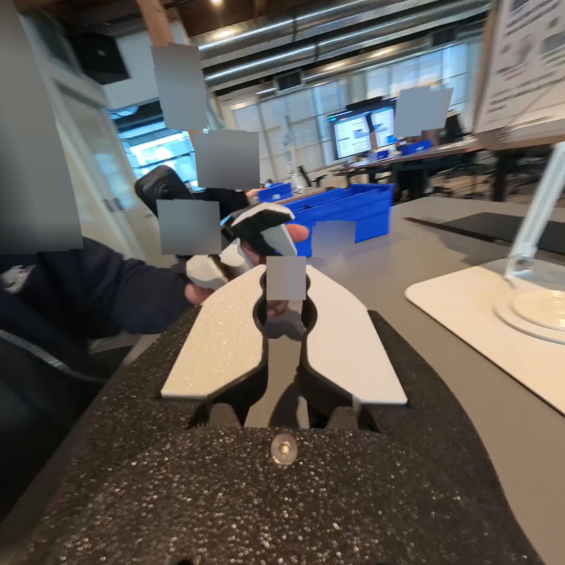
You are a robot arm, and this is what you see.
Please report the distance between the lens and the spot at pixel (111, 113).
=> Somewhere near 371.8cm.
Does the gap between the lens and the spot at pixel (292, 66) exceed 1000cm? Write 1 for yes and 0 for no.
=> 0
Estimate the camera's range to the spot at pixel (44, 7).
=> Roughly 257.7cm from the viewpoint.
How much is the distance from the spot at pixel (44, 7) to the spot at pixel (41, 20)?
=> It comes to 23.1cm.
